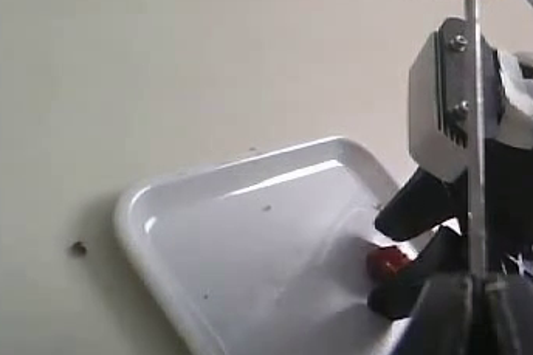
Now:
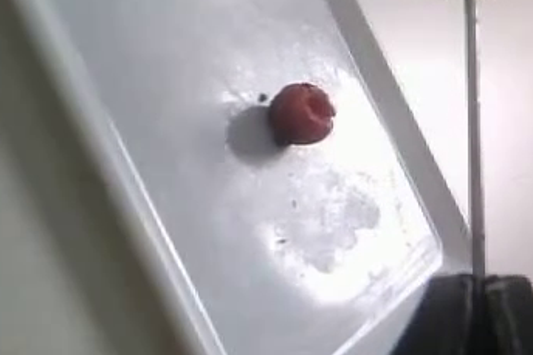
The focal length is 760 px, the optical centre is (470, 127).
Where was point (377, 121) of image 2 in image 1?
hidden
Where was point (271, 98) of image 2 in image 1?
out of view
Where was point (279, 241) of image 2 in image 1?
out of view
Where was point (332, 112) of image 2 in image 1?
out of view
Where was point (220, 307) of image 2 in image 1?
out of view
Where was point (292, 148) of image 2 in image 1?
out of view
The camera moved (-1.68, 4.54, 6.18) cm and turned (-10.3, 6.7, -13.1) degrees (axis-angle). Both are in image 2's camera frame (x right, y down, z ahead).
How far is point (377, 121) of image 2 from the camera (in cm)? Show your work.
Match in image 1: hidden, so can't triangulate
Depth ≈ 39.2 cm
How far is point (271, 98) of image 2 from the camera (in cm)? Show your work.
Match in image 1: out of view, so can't triangulate
Depth ≈ 32.9 cm
